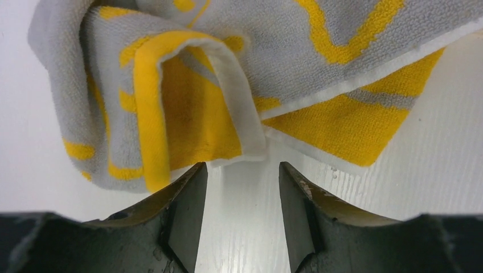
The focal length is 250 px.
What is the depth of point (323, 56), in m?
0.118
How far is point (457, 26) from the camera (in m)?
0.095
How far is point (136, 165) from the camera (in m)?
0.130
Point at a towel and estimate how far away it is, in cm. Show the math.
Location: (188, 78)
Edge pixels: (52, 96), (418, 96)
Apparent size = 418 − 52 = 366 px
Actual size ≈ 19.3 cm
Depth = focal length × actual size / apparent size = 250 × 19.3 / 366 = 13.2 cm
